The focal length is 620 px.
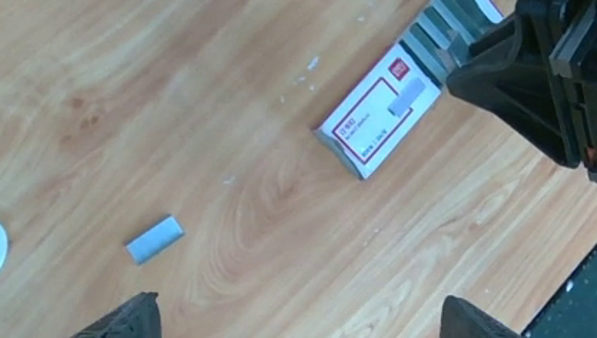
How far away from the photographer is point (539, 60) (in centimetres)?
23.1

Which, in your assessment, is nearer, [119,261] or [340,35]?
[119,261]

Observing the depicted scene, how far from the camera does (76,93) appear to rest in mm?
313

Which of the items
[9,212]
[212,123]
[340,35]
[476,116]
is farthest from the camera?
[476,116]

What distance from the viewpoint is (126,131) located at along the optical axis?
31.9 centimetres

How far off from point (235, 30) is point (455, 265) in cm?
18.6

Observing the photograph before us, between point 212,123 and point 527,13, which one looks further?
point 212,123

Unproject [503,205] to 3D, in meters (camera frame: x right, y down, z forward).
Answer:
(0.126, 0.023, 0.380)

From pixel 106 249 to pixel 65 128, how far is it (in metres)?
0.064

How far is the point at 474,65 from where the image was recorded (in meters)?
0.290

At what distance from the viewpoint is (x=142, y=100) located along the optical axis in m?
0.322

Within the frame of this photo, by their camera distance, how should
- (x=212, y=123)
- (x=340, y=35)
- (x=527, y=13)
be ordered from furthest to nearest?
(x=340, y=35) → (x=212, y=123) → (x=527, y=13)

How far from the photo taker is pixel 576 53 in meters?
0.194

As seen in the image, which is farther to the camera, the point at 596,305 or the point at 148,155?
the point at 596,305

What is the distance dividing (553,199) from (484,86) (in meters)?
0.137

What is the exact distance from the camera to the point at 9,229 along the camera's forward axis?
0.990 ft

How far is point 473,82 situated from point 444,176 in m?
0.086

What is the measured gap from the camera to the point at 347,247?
35.1 centimetres

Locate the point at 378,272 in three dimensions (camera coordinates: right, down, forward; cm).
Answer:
(4.7, 6.1, 35.6)

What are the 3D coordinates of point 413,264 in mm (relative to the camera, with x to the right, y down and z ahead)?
(68, 57, 362)

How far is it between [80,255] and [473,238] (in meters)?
0.225

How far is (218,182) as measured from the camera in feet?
1.087

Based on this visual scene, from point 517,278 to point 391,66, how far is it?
0.509 ft
